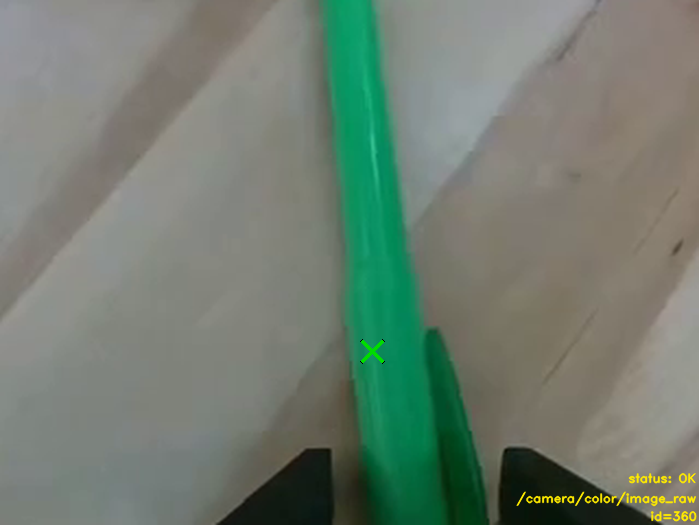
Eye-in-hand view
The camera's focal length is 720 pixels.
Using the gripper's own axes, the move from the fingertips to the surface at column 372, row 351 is 0.4 inches to the left, 0.8 inches up and 0.1 inches forward.
